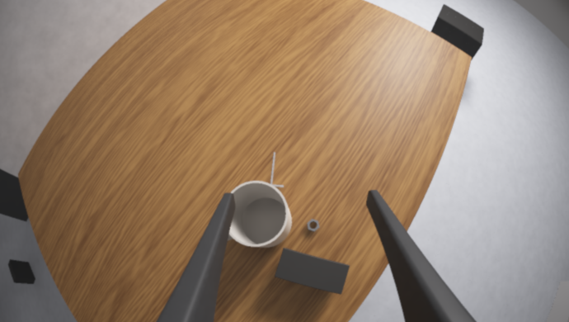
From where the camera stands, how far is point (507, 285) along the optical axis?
2.773 feet

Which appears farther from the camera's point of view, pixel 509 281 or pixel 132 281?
pixel 509 281

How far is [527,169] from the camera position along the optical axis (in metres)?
1.072

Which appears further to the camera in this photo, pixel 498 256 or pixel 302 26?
pixel 498 256

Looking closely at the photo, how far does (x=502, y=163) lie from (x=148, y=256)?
183.9cm

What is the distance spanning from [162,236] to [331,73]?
50.5 cm

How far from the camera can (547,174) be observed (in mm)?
1031

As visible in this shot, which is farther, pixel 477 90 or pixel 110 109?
pixel 477 90

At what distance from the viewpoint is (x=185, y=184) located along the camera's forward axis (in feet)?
1.484

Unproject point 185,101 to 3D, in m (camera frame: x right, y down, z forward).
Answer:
(-0.234, -0.141, 0.527)

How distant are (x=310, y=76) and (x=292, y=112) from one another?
0.107 m

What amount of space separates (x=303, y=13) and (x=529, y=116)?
6.655 ft

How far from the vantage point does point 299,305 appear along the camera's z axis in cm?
35.9

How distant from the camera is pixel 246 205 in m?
0.417

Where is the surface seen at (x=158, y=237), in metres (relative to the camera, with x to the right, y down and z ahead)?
(-0.249, 0.151, 0.417)

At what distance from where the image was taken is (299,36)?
576 mm

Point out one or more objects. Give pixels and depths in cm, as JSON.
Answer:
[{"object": "hex key", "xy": [272, 172], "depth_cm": 44.4}, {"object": "box", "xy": [312, 271], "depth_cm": 32.5}, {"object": "nut", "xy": [316, 222], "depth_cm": 39.9}, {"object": "mug", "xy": [260, 215], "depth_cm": 41.7}]

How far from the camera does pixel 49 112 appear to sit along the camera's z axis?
568 mm
